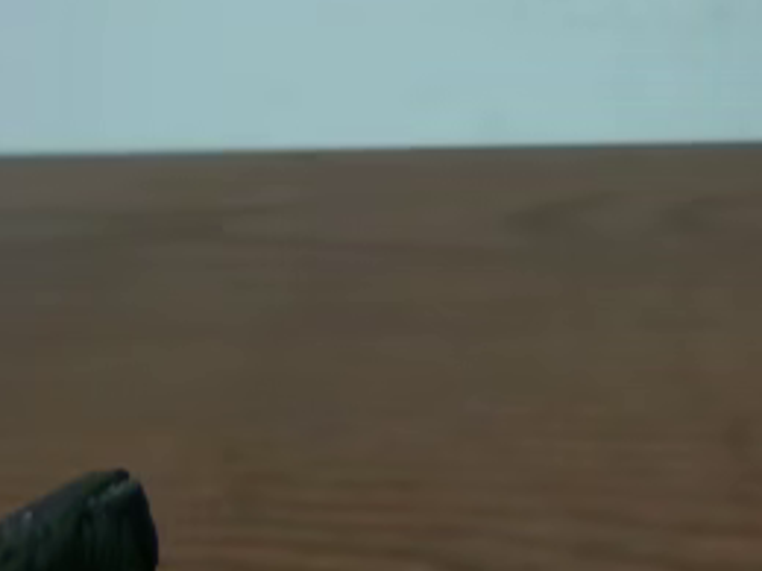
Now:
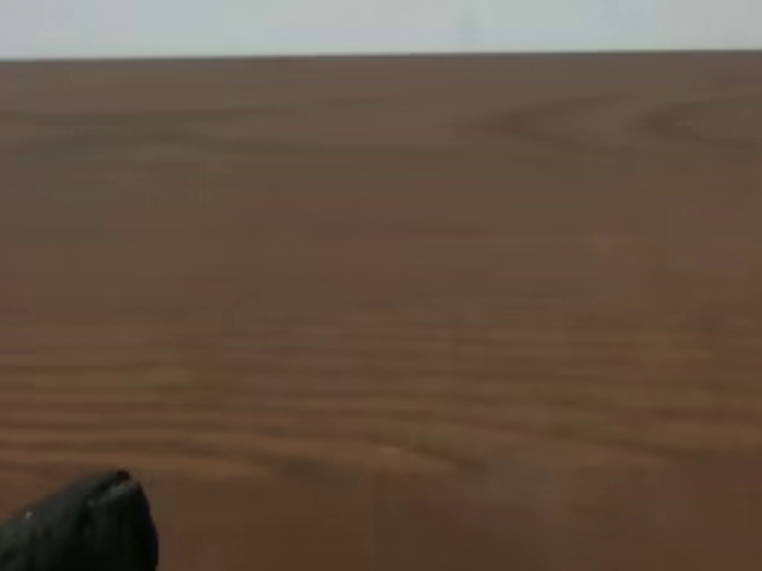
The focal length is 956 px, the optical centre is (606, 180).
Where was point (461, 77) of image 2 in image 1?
[485, 170]
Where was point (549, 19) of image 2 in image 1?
[571, 111]
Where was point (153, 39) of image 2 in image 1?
[186, 132]
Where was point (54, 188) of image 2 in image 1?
[89, 287]
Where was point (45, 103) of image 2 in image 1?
[81, 198]
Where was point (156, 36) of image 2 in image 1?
[189, 129]
